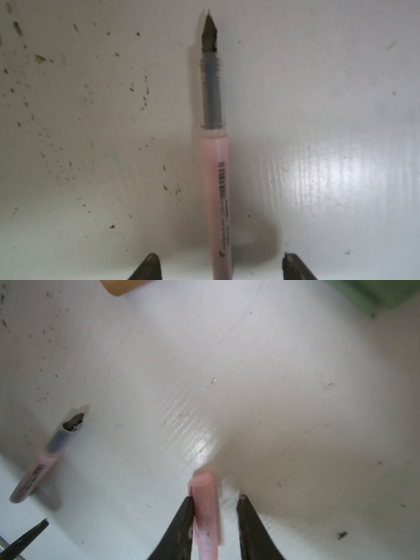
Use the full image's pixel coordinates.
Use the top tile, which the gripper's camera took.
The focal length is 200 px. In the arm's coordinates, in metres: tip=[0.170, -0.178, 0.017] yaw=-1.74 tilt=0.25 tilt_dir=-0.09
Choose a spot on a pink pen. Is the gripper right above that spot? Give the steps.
Pink pen: pixel (218, 191)
Spot straight below the gripper: (222, 253)
Offset right in the picture ≈ -0.001 m
Offset up in the picture ≈ 0.032 m
Picture right, in the arm's axes = (cos(yaw), sin(yaw)) = (cos(-1.74), sin(-1.74)) = (-0.168, -0.986)
Picture up, in the arm's axes = (-sin(yaw), cos(yaw)) = (0.986, -0.168)
Move = offset right · picture right + offset up · picture up = -0.001 · (-0.168, -0.986) + 0.032 · (0.986, -0.168) = (0.032, -0.004) m
New position = tip + move = (0.170, -0.178) + (0.032, -0.004) = (0.202, -0.182) m
Length of the move = √(0.032² + (-0.004)²) = 0.032 m
Lined up (within 0.02 m)? 0.032 ≥ 0.02, so no
